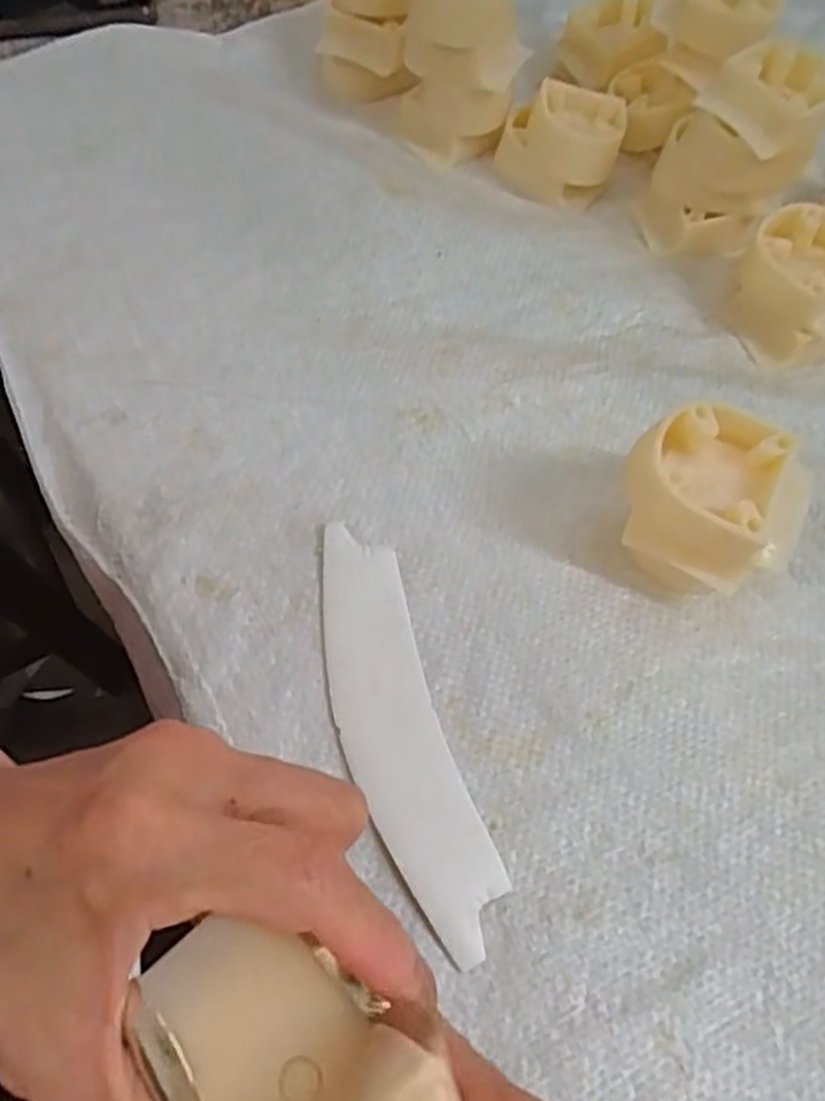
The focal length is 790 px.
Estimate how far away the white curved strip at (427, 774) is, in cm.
27.8
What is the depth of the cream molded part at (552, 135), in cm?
41.2
